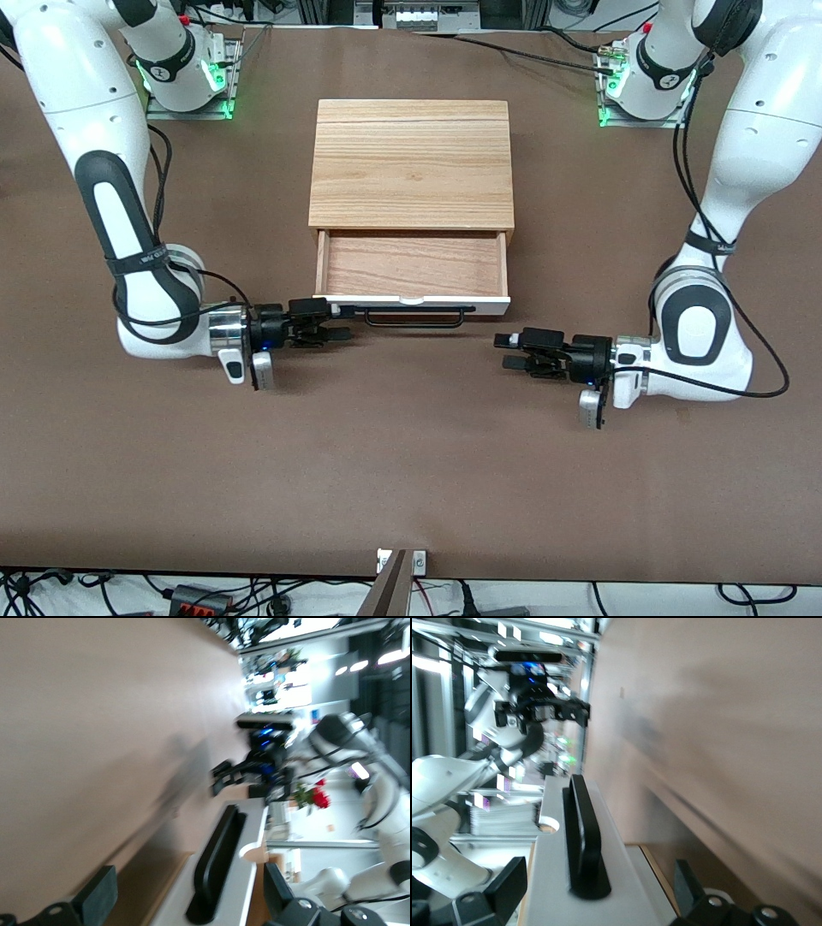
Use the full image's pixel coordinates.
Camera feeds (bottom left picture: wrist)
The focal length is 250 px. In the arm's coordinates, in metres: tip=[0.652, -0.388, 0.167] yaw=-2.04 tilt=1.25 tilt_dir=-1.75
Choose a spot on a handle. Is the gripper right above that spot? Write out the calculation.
Handle: pixel (218, 865)
Spot straight below the gripper: (13, 860)
Gap right in the image: about 0.147 m
Gap up in the image: about -0.023 m
Image right, in the arm's axes = (cos(yaw), sin(yaw)) = (cos(-2.04), sin(-2.04)) = (-0.452, -0.892)
Image up, in the arm's axes = (-sin(yaw), cos(yaw)) = (0.892, -0.452)
Move = gap right * image right + gap up * image up = 0.147 * (-0.452, -0.892) + (-0.023) * (0.892, -0.452) = (-0.087, -0.121) m
Goal = tip + move = (0.652, -0.388) + (-0.087, -0.121) = (0.565, -0.509) m
Length of the move = sqrt((-0.087)^2 + (-0.121)^2) = 0.149 m
Lined up (within 0.02 m)? 0.149 >= 0.02, so no
